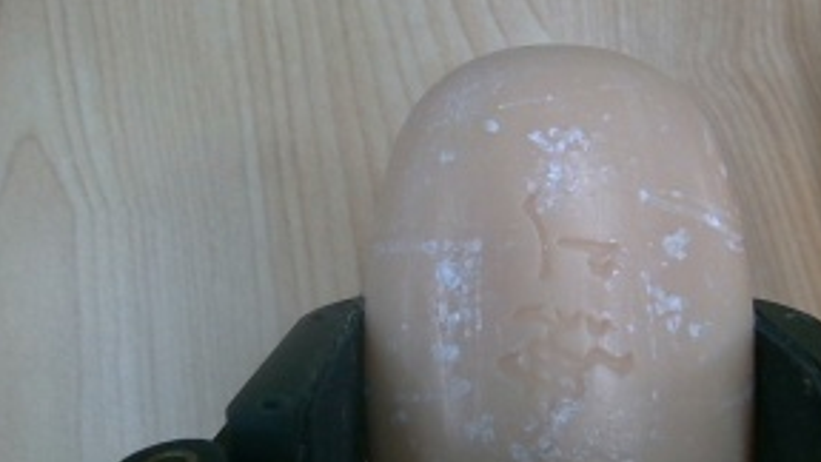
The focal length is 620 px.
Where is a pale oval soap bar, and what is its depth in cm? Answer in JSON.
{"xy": [557, 269], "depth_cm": 7.4}
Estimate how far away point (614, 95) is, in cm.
8.2
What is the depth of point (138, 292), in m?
0.142
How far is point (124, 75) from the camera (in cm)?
15.3
